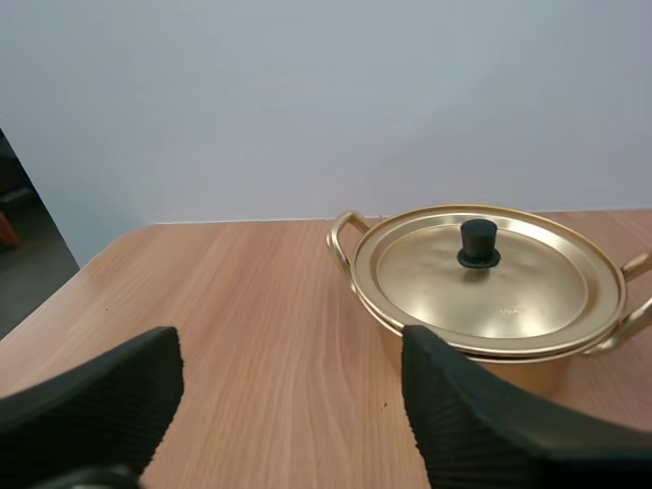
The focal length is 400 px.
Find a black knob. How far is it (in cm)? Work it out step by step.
Pixel: (479, 254)
Endpoints: (478, 219), (478, 268)
Apparent span = 268 - 219 = 49 px
True span: about 3.2 cm
Distance = focal length * true span / apparent span = 400 * 3.2 / 49 = 26.1 cm
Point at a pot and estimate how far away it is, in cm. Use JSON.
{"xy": [505, 284], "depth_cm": 24.1}
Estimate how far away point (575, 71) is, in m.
0.389
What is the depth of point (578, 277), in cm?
24.8
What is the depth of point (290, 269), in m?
0.413
